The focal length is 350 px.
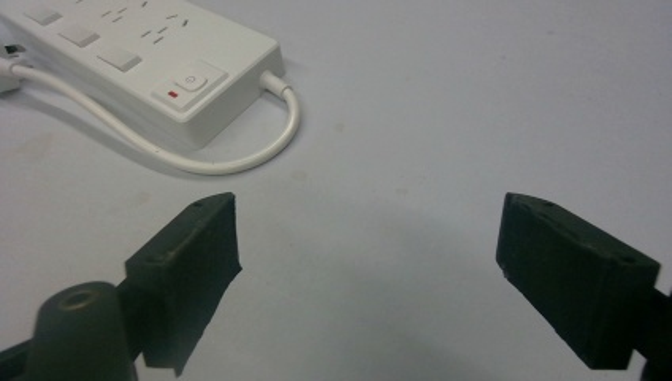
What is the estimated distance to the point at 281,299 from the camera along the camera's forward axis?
160mm

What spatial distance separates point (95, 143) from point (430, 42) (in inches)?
9.43

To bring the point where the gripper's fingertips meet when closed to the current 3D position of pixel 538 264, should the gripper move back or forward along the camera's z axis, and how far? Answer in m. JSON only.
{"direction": "back", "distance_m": 0.030}

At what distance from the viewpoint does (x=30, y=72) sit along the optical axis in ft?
0.698

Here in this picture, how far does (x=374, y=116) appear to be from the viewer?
0.219 meters

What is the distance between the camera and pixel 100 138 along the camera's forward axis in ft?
0.703

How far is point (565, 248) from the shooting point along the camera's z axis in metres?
0.074

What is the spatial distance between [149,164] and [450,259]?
17.7 centimetres

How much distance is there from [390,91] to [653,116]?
166 millimetres

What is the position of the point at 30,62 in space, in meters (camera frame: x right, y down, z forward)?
(-0.225, -0.095, 0.253)

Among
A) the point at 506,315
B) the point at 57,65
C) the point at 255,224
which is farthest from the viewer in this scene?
the point at 57,65

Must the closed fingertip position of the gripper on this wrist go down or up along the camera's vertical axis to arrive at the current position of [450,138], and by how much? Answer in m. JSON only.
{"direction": "up", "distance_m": 0.040}

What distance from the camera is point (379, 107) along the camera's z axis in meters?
0.223

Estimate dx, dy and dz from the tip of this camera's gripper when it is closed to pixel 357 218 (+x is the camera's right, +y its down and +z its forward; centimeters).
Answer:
(0.3, 0.6, 6.9)

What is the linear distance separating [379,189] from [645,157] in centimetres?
15.9

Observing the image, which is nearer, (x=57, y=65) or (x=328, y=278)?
(x=328, y=278)

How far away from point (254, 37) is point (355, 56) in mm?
73

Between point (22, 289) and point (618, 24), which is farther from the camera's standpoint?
point (618, 24)

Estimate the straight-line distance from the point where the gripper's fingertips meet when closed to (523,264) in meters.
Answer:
0.048

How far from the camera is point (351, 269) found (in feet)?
0.548

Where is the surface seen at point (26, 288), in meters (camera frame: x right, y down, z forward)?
(-0.149, 0.047, 0.165)

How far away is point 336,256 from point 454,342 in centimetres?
6.5

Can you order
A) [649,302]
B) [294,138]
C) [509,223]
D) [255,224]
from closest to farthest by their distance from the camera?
[649,302] → [509,223] → [255,224] → [294,138]

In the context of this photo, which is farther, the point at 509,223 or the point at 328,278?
the point at 328,278

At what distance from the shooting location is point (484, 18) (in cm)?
27.2

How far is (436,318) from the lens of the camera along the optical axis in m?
0.155

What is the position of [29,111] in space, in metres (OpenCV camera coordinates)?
(-0.204, -0.053, 0.229)
